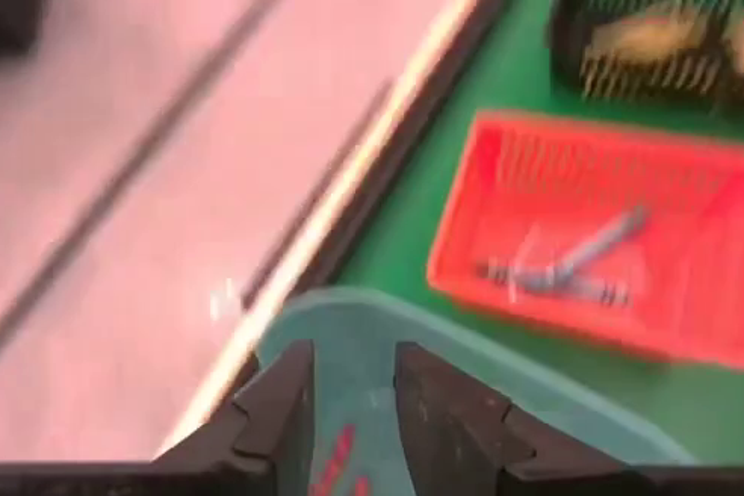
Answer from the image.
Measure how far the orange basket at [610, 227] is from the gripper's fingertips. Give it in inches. 10.2
